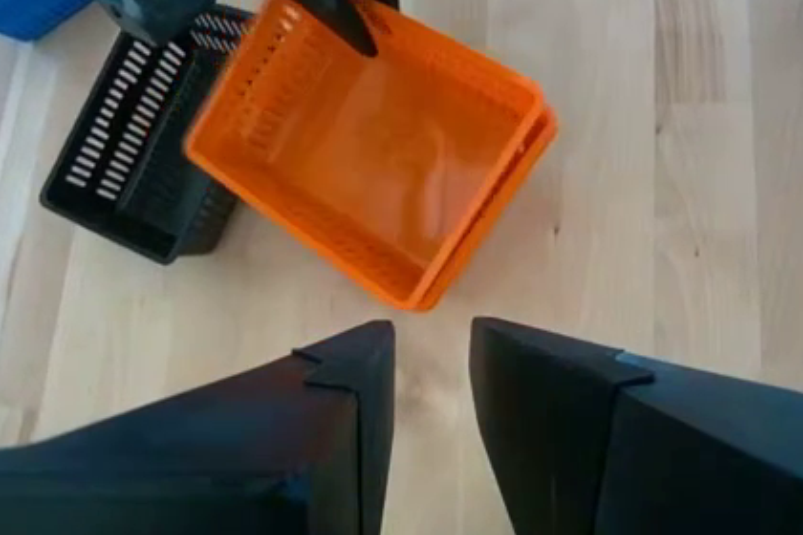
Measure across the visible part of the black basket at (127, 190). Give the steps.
Real size ≈ 15.5 cm
Opposite edges: (118, 241), (227, 9)
Size in pixels = √((227 − 118)² + (241 − 9)²) = 256 px
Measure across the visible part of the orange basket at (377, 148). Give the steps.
Real size ≈ 15.8 cm
Opposite edges: (242, 44), (496, 217)
Size in pixels = √((496 − 242)² + (217 − 44)²) = 307 px
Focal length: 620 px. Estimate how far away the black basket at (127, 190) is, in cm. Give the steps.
Distance = focal length × real size / size in pixels = 620 × 15.5 / 256 = 37.5 cm
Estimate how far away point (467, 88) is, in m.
0.34
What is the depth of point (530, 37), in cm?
37.7
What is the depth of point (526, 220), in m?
0.35
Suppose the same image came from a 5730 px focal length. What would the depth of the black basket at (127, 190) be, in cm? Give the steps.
Distance = focal length × real size / size in pixels = 5730 × 15.5 / 256 = 346.9 cm
